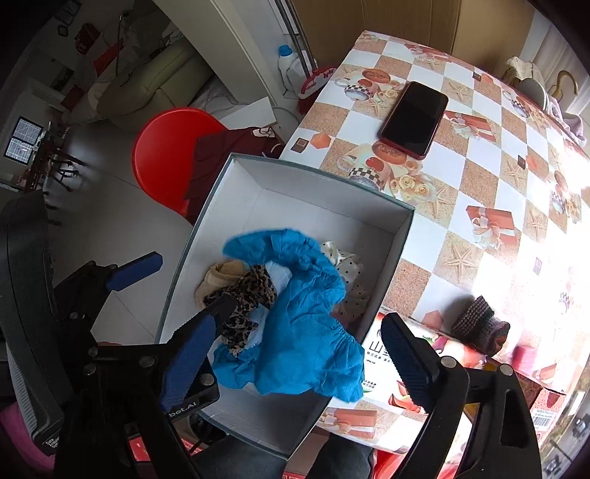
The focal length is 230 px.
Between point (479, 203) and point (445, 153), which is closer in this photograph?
point (479, 203)

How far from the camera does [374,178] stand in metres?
0.285

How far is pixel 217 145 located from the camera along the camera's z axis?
2.029 feet

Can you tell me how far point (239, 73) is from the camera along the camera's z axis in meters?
0.786

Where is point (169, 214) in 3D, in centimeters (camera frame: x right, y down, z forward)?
(-70.9, -20.3, 110.3)

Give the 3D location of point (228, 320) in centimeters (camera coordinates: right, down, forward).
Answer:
(-7.1, 7.2, 22.1)

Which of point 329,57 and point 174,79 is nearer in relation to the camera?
point 329,57

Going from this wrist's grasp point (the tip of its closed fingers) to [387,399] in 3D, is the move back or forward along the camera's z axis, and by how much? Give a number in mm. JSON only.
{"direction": "forward", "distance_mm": 59}

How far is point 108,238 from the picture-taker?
4.161ft

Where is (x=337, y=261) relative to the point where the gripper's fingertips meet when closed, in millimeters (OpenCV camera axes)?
(43, -26, 117)

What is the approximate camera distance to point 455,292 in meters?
0.239

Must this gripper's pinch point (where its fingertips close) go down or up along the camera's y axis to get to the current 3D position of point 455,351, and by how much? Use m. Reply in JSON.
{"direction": "down", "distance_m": 0.067}

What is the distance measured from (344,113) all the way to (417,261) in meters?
0.248

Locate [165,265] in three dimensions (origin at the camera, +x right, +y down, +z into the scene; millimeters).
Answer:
(-709, 74, 1074)

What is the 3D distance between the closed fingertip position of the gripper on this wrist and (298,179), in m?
0.160

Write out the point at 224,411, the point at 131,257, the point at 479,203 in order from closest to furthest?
the point at 224,411 < the point at 479,203 < the point at 131,257

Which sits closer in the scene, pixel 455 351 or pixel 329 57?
pixel 455 351

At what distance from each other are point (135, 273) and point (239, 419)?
7.88 inches

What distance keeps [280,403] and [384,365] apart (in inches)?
6.51

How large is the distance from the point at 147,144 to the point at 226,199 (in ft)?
1.571

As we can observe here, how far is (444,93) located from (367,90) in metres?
0.147

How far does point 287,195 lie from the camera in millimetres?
309

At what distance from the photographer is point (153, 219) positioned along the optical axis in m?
1.137

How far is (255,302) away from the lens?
22.8 centimetres

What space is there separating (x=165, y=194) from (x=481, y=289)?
2.569 feet

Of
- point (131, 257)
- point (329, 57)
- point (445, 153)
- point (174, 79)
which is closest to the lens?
point (445, 153)

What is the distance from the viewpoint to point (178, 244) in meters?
1.059
